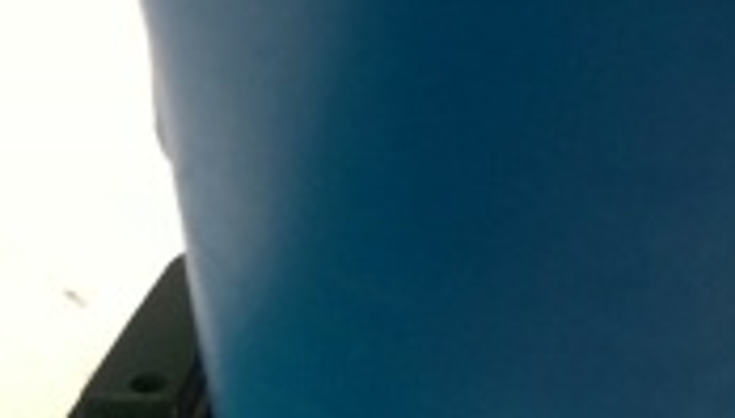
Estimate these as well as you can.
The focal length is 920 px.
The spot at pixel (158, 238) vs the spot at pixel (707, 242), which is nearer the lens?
the spot at pixel (707, 242)
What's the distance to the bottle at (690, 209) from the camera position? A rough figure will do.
approximately 0.04 m
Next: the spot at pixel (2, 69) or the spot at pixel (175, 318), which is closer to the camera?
the spot at pixel (175, 318)
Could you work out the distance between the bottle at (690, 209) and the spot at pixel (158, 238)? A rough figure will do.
approximately 0.19 m
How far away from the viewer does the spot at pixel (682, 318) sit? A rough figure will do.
approximately 0.05 m
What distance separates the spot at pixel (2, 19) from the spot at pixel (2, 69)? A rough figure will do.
approximately 0.03 m
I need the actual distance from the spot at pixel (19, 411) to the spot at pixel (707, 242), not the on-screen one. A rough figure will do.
approximately 0.17 m
